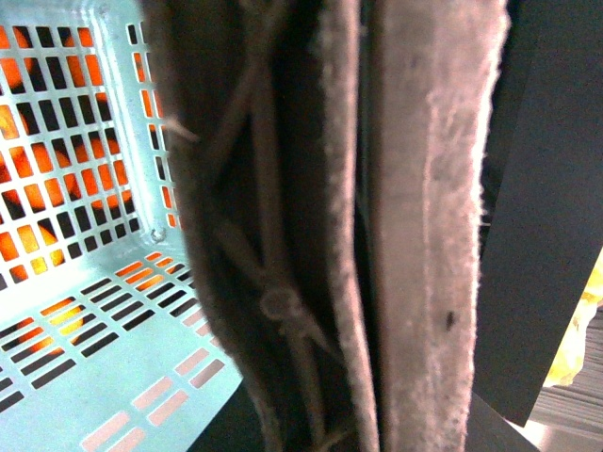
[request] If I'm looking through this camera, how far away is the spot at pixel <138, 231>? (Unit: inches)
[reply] 13.2 in
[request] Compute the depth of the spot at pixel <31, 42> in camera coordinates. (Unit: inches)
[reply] 9.6 in
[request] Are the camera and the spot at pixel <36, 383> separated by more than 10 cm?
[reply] yes
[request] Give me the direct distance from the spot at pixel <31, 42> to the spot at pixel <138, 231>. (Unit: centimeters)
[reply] 15.7 cm
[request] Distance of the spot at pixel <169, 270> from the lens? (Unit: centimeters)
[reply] 32.3 cm
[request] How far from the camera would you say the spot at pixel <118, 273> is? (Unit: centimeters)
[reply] 31.9 cm
